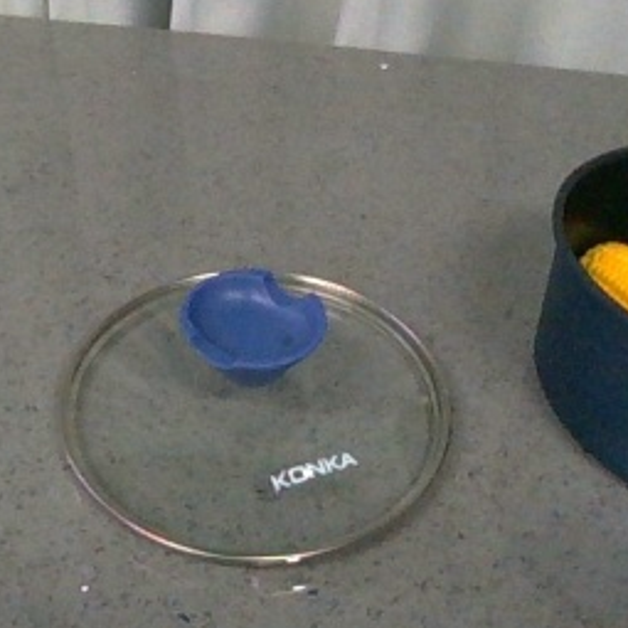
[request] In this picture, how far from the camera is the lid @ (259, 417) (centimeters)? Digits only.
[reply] 42.4
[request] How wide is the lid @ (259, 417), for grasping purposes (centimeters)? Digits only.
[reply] 11.8
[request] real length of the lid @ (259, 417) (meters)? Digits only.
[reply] 0.168
